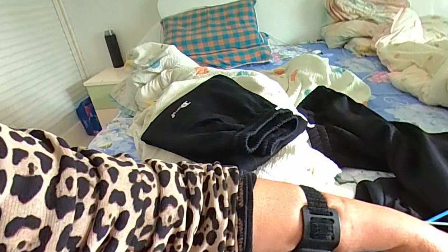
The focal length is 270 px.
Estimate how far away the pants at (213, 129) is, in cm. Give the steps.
Edge pixels: (140, 138), (306, 121)
Physical size ≈ 38.2 cm
Apparent size = √((306 - 140)² + (138 - 121)²) = 167 px
Depth = focal length × physical size / apparent size = 270 × 38.2 / 167 = 61.8 cm
